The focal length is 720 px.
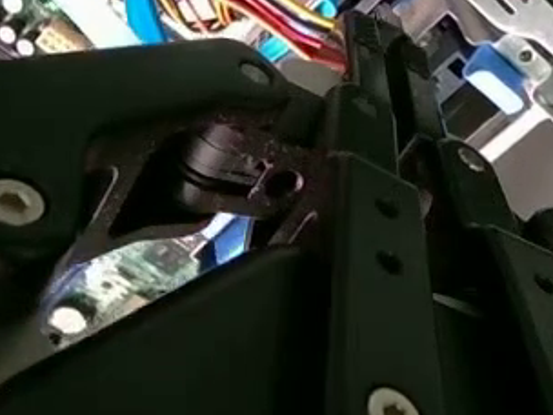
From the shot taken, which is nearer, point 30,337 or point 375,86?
point 30,337

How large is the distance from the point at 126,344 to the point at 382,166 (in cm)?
5.1

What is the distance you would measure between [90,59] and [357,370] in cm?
5.4

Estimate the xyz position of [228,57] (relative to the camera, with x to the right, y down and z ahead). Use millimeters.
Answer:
(-8, -24, 112)

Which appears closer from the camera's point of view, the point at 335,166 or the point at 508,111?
the point at 335,166

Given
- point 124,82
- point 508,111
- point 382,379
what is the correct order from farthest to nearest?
point 508,111 > point 124,82 > point 382,379

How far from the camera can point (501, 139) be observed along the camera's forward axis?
0.19 meters

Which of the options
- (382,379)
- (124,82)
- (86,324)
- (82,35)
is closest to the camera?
(382,379)

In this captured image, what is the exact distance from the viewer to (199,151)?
10.8cm

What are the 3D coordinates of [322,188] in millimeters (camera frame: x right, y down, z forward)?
(6, -3, 98)

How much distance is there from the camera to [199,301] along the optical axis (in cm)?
7.9

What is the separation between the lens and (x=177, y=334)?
7.4cm

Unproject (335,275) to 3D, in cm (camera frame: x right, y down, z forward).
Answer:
(0.7, 0.7, 8.0)

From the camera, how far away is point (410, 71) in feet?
0.48

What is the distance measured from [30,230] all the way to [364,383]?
0.113 feet

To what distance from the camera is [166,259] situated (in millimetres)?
403

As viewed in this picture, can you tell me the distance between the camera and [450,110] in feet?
0.62

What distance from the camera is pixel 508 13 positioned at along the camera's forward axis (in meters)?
0.15

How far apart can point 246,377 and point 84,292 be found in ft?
1.19

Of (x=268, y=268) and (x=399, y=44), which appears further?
(x=399, y=44)

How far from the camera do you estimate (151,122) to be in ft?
0.31

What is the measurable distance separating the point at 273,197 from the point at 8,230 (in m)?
0.05

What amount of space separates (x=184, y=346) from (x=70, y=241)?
15 mm
